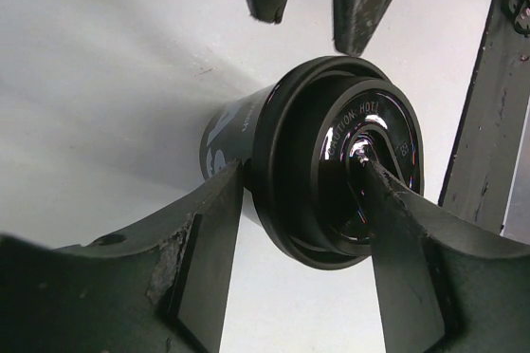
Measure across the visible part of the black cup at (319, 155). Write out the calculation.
Physical size ≈ 7.8 cm
Edge pixels: (257, 221), (389, 82)
Size in pixels = √((389 − 257)² + (221 − 82)²) = 192 px
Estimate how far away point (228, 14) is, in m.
0.234
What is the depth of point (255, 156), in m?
0.134
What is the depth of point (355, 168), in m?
0.147
